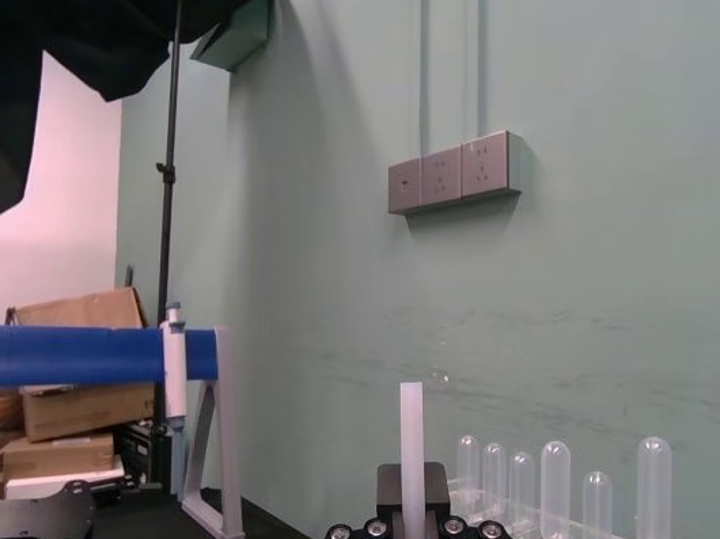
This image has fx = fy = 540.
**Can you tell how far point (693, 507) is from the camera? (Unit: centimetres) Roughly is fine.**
About 57 cm.

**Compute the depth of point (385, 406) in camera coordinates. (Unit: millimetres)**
About 1000 mm.

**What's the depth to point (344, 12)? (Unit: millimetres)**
About 1192 mm.

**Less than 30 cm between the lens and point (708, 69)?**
Nope.

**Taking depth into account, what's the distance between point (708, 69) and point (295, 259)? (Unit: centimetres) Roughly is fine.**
About 90 cm.

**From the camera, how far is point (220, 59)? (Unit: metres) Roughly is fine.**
About 1.60 m.

